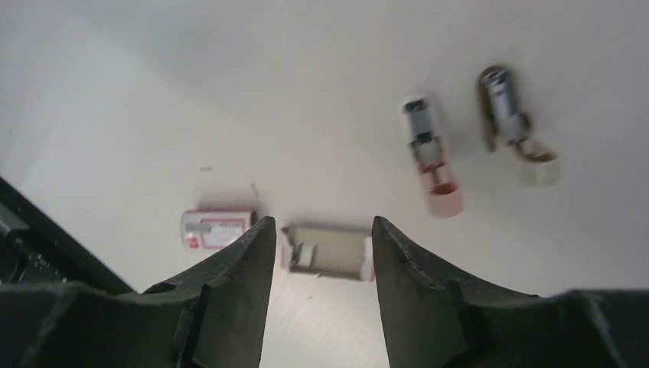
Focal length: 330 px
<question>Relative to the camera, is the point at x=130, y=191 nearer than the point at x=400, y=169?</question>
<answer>no</answer>
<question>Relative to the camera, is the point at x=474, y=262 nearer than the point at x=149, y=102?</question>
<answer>yes</answer>
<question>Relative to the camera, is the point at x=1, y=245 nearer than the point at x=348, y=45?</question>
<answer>no</answer>
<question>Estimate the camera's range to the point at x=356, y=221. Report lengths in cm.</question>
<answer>27.4 centimetres</answer>
